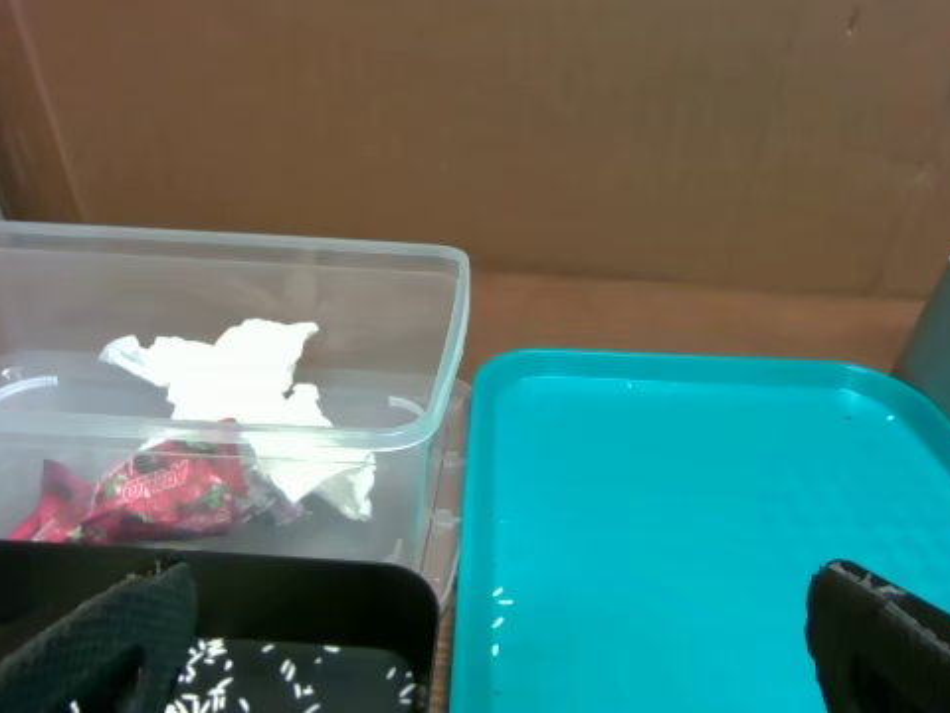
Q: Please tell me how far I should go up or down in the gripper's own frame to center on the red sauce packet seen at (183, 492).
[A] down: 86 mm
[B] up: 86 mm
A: [A] down: 86 mm
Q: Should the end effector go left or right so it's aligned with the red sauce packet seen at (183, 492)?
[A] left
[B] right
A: [A] left
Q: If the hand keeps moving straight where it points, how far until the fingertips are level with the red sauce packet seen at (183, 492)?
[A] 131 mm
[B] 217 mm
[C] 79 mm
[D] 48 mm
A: [A] 131 mm
